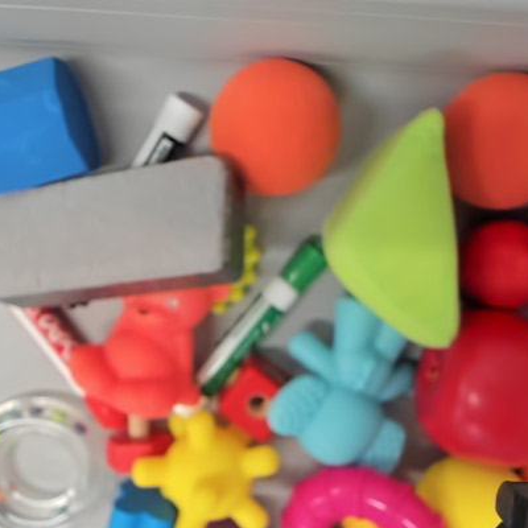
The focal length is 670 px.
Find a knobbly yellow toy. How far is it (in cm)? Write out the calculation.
Pixel: (206, 474)
Endpoints: (154, 457), (268, 520)
Size in the image = √((268 - 154)² + (520 - 457)²) = 130 px
Physical size ≈ 6.9 cm
Depth = focal length · physical size / size in the image = 670 · 6.9 / 130 = 35.6 cm
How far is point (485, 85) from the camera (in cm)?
29.1
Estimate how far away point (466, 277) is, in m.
0.328
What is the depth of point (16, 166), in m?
0.301
